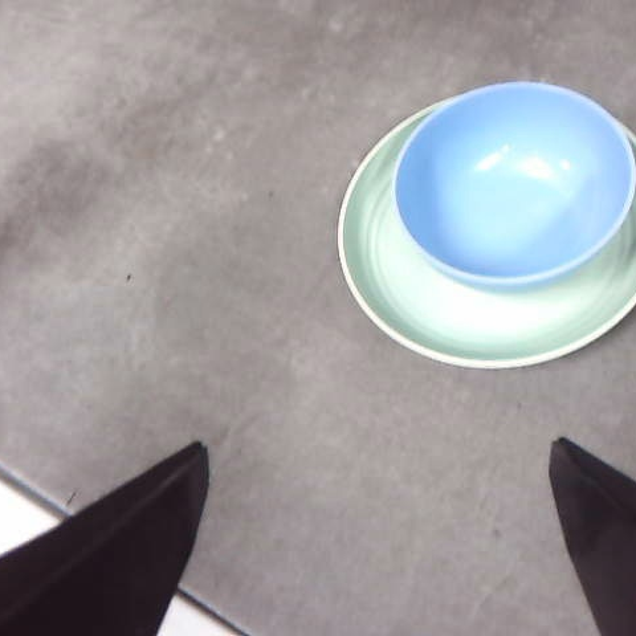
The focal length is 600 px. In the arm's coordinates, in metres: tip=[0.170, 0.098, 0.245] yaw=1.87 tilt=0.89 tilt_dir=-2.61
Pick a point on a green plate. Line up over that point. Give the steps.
Green plate: pixel (455, 323)
Going straight down, the gripper lands at: (489, 566)
Gap right in the image: about -0.010 m
Gap up in the image: about 0.138 m
Image right, in the arm's axes = (cos(yaw), sin(yaw)) = (cos(1.87), sin(1.87)) = (-0.295, 0.956)
Image up, in the arm's axes = (-sin(yaw), cos(yaw)) = (-0.956, -0.295)
Move = gap right * image right + gap up * image up = -0.010 * (-0.295, 0.956) + 0.138 * (-0.956, -0.295) = (-0.129, -0.050) m
Target = tip + move = (0.170, 0.098) + (-0.129, -0.050) = (0.041, 0.048) m
Length of the move = sqrt((-0.129)^2 + (-0.050)^2) = 0.138 m
Lined up before moving (within 0.02 m)? 0.138 >= 0.02, so no
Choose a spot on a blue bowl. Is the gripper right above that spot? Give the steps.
Blue bowl: pixel (517, 175)
Going straight down, the gripper lands at: (489, 566)
Gap right in the image: about 0.038 m
Gap up in the image: about 0.243 m
Image right, in the arm's axes = (cos(yaw), sin(yaw)) = (cos(1.87), sin(1.87)) = (-0.295, 0.956)
Image up, in the arm's axes = (-sin(yaw), cos(yaw)) = (-0.956, -0.295)
Move = gap right * image right + gap up * image up = 0.038 * (-0.295, 0.956) + 0.243 * (-0.956, -0.295) = (-0.244, -0.035) m
Target = tip + move = (0.170, 0.098) + (-0.244, -0.035) = (-0.074, 0.063) m
Length of the move = sqrt((-0.244)^2 + (-0.035)^2) = 0.246 m
Lined up (within 0.02 m)? 0.246 >= 0.02, so no
